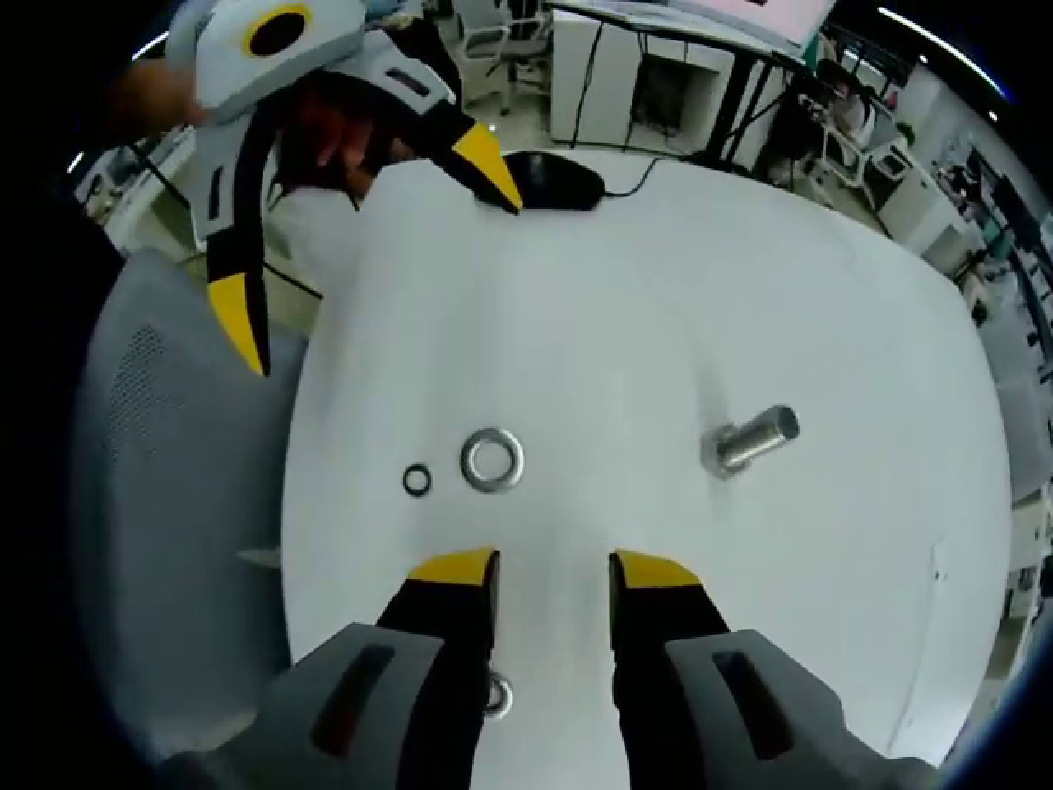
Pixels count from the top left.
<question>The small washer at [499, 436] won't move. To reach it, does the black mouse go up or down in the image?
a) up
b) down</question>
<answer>b) down</answer>
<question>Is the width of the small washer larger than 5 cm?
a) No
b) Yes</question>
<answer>a) No</answer>
